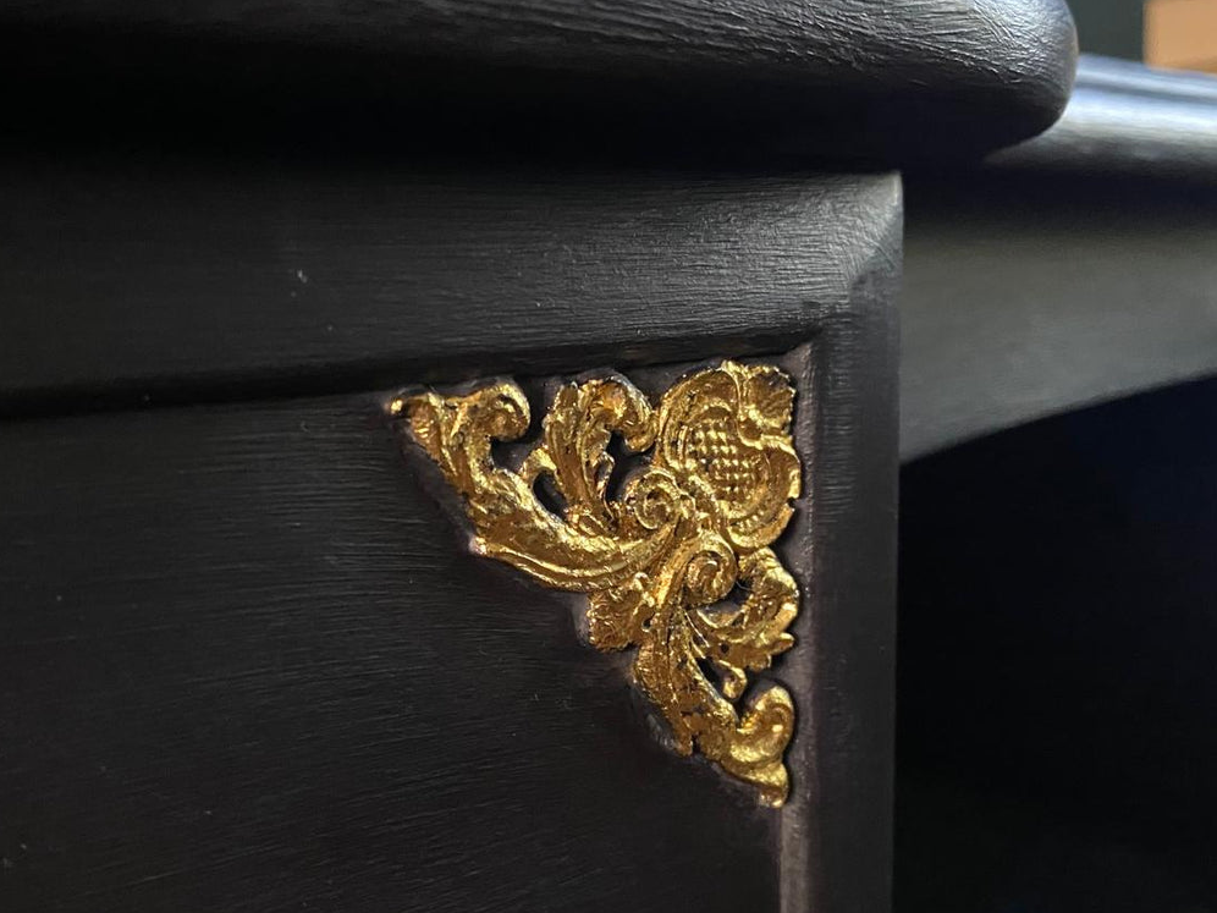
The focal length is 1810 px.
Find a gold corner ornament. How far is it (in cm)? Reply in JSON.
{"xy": [648, 534], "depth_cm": 23.9}
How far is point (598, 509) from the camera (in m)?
0.234
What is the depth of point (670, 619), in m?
0.242
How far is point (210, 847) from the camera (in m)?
0.207
